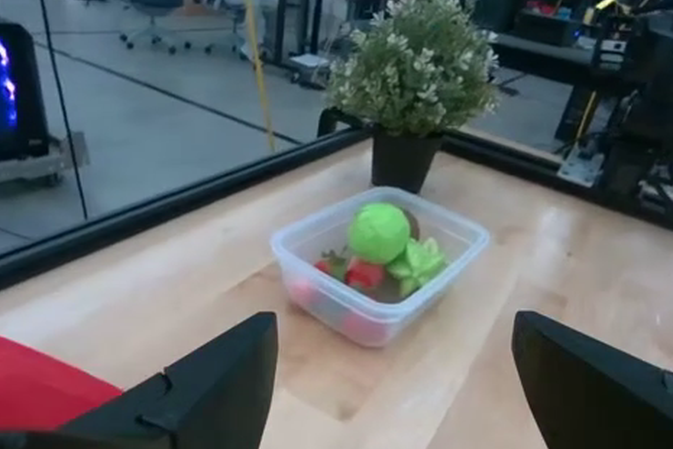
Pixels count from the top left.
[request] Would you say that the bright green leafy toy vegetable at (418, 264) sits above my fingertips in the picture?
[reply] Yes.
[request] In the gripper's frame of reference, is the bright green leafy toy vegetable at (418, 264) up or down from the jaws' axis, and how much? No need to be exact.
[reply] Move the gripper 0.08 meters down.
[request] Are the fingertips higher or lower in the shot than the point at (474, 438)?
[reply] The fingertips are higher in the shot.
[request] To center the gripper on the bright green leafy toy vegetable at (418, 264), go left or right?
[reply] That's right.
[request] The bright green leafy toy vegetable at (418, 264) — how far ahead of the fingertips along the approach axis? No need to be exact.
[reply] 0.24 meters from the fingertips.
